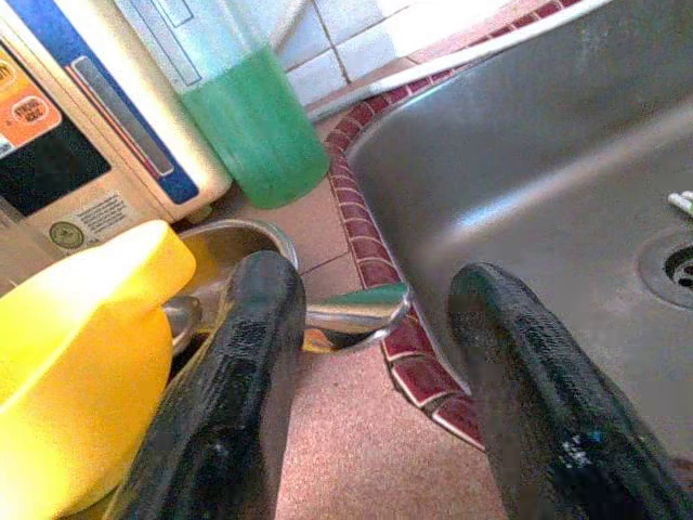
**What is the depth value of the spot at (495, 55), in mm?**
340 millimetres

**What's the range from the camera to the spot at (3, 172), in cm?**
24.4 centimetres

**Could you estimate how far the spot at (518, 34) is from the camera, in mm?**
336 millimetres

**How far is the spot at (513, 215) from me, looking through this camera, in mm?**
398 millimetres

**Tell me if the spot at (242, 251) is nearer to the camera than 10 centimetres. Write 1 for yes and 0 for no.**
0

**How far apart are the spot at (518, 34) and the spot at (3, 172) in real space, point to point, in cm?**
36.1 centimetres

